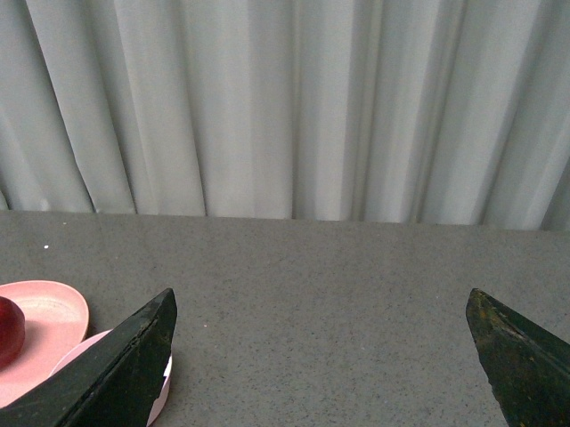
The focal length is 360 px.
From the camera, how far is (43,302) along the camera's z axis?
0.49 meters

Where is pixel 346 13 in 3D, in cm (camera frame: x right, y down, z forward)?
(8.9, -29.7, 51.1)

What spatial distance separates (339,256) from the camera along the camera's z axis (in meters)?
0.59

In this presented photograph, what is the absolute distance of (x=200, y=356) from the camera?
42.6 centimetres

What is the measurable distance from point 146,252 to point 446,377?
19.05 inches

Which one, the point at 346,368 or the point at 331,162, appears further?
the point at 331,162

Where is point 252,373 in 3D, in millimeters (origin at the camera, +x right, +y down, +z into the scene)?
(-38, 179, 406)

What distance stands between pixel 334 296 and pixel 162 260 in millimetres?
287

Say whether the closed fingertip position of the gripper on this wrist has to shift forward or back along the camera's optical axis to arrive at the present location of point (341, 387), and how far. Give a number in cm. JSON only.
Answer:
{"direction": "forward", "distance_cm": 29.0}

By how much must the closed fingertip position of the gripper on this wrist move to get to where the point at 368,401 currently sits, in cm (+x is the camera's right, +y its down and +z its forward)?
(8.1, 17.4, 27.6)

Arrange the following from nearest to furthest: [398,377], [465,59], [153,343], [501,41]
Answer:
[153,343] → [398,377] → [501,41] → [465,59]

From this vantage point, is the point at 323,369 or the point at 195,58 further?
the point at 195,58

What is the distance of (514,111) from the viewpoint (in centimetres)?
59.9

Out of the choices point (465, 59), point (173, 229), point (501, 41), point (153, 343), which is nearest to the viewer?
point (153, 343)

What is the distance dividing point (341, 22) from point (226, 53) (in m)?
0.18

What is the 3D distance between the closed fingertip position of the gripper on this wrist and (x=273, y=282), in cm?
44.6

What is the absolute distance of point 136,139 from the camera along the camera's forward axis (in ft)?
2.08

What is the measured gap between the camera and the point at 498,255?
1.954 ft

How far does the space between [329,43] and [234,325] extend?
1.436ft

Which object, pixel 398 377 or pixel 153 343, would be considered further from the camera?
pixel 398 377

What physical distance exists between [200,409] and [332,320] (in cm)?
19.5

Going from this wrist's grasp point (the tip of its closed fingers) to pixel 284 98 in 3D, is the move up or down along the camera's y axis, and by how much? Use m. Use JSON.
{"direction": "up", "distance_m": 0.221}

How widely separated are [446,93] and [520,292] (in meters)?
0.35

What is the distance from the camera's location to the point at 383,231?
663 millimetres

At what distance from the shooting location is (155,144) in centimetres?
61.8

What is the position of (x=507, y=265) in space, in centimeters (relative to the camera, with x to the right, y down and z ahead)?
(36.2, 7.8, 57.5)

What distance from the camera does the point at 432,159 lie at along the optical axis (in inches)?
26.73
